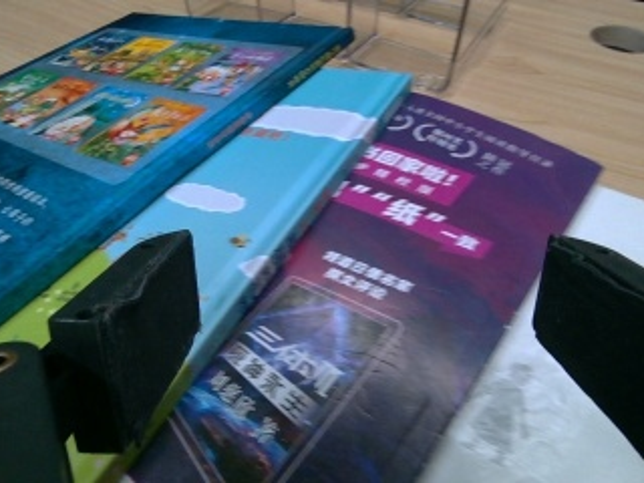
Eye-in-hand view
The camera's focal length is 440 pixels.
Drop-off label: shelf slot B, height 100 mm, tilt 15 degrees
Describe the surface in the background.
A light wood-grain tabletop
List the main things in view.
Several books or booklets, a white sheet, a wire rack, gripper fingers
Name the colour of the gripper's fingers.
Black
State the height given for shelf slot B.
The height given for shelf slot B is 100 mm.
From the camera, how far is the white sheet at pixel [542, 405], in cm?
Roughly 12.7 cm from the viewpoint.
